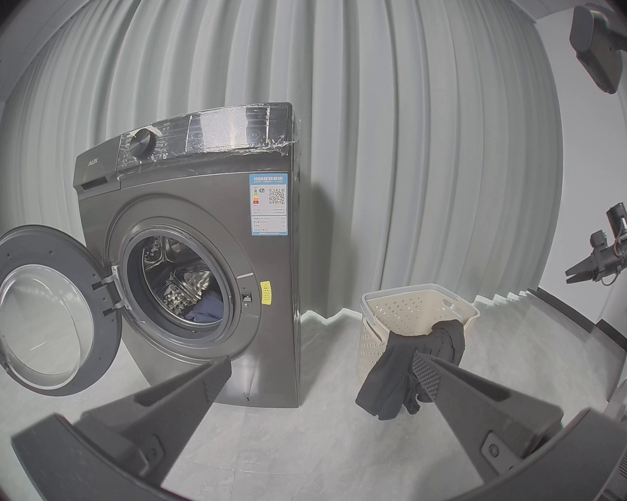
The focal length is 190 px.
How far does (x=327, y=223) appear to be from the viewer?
2.904 feet

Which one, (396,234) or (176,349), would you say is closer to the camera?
(176,349)

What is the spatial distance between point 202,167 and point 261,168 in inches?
4.29

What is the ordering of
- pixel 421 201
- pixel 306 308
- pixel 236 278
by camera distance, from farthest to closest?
1. pixel 306 308
2. pixel 421 201
3. pixel 236 278

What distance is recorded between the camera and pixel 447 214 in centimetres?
89.4

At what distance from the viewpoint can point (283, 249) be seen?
361 millimetres

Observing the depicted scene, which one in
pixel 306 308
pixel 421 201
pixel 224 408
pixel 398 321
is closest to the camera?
pixel 224 408

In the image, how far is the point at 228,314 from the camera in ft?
1.329

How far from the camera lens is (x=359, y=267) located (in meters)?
1.008

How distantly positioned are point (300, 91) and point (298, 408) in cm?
124.0

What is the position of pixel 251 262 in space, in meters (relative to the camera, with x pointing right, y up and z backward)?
(-0.119, -0.023, -0.367)

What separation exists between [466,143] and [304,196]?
95.2cm

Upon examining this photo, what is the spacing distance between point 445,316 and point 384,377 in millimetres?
411

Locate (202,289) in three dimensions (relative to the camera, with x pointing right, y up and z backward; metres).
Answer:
(-0.438, -0.150, -0.695)

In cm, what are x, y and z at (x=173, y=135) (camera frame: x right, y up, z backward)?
(-25.8, 21.6, -28.3)

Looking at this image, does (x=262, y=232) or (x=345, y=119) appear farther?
(x=345, y=119)

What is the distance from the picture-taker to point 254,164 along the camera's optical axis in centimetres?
31.0

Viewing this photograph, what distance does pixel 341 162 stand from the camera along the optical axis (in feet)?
2.613

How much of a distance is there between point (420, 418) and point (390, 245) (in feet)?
2.621

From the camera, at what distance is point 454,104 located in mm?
716

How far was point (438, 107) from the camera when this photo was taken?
0.758 m

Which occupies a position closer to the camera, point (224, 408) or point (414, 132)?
point (224, 408)

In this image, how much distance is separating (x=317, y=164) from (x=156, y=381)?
1.100 metres
